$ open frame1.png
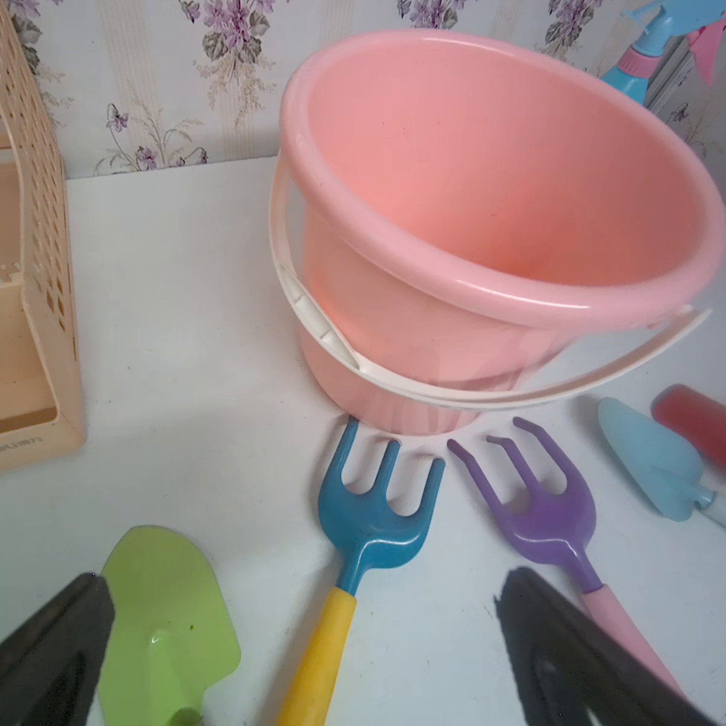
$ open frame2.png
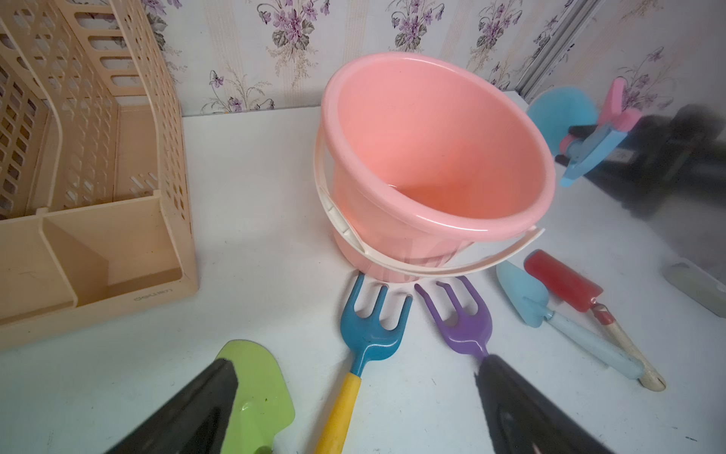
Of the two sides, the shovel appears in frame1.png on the left.
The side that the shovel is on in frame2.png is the right.
